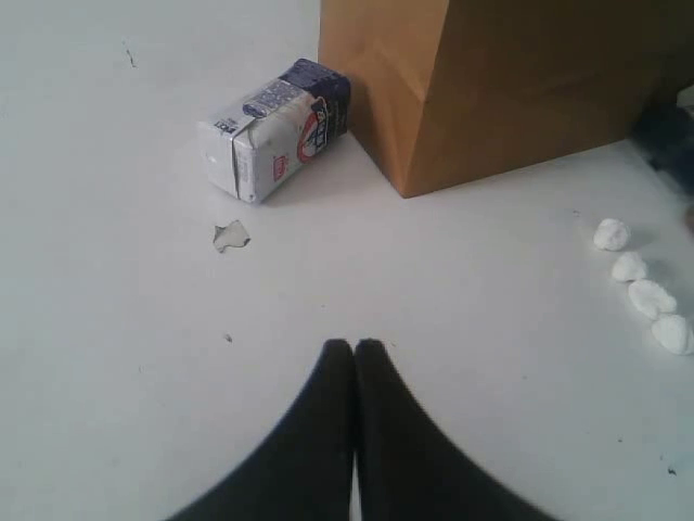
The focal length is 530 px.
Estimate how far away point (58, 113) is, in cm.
37.1
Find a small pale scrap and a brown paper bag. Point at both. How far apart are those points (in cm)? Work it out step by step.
Small pale scrap: at (232, 236), depth ~ 30.8 cm
Brown paper bag: at (473, 89), depth ~ 30.4 cm
Difference across the image ~ 16.1 cm
Depth difference = 30.8 - 30.4 = 0.4 cm
Distance = sqrt(difference across the image**2 + depth difference**2) = sqrt(16.1**2 + 0.4**2) = 16.1 cm
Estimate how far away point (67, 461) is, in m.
0.211
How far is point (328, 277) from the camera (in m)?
0.293
